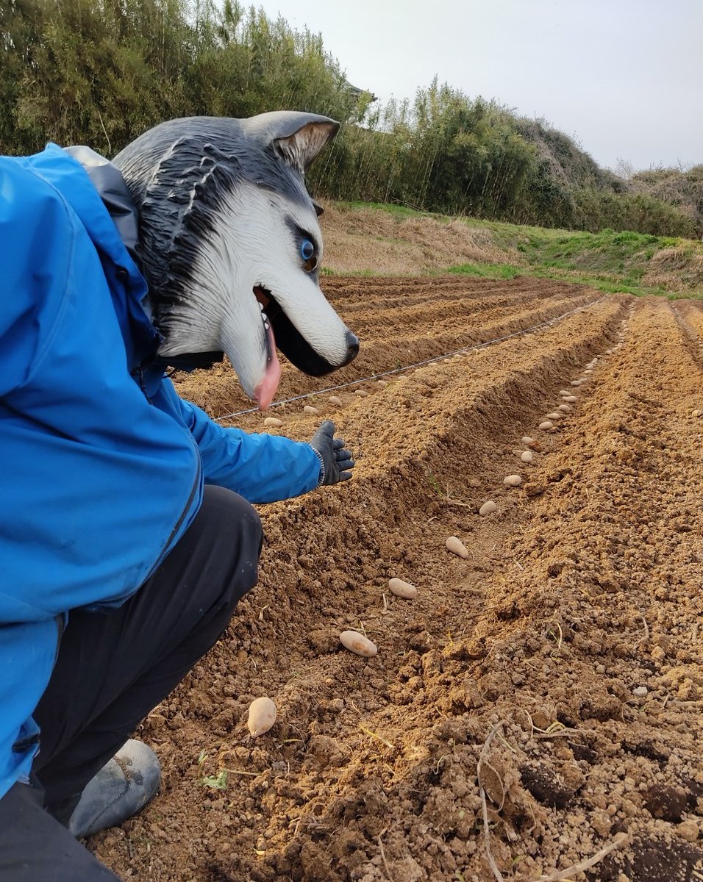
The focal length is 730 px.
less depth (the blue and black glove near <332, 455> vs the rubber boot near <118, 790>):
rubber boot
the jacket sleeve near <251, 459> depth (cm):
101.3
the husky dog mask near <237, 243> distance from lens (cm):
70.8
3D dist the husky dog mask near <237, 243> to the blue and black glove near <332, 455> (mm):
486
